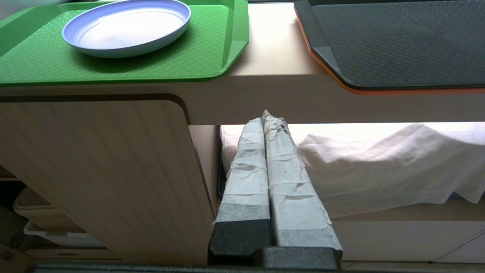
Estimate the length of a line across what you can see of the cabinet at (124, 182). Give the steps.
Real size ≈ 39.4 cm
Opposite edges: (24, 182), (204, 182)
Size in the image = 204 − 24 = 180 px
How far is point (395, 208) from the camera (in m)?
0.694
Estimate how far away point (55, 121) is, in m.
0.385
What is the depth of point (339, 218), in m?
0.687
